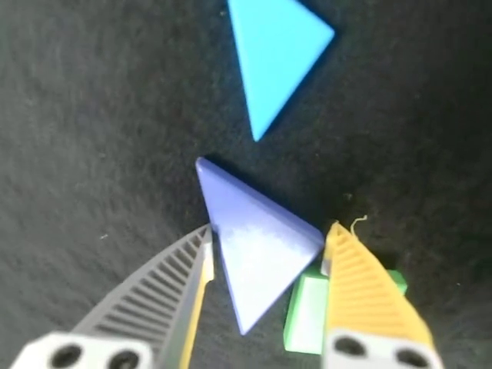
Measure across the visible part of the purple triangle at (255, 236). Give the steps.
Real size ≈ 2.9 cm
Edges: (220, 246), (307, 223)
Size in the image = √((307 − 220)² + (246 − 223)²) = 90 px
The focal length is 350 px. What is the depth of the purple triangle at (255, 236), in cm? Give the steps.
Distance from the camera = focal length × real size / size in the image = 350 × 2.9 / 90 = 11.3 cm
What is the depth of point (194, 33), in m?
0.094
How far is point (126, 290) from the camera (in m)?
0.093
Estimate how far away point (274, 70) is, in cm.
9.5
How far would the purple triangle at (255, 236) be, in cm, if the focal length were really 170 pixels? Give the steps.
Distance from the camera = focal length × real size / size in the image = 170 × 2.9 / 90 = 5.5 cm
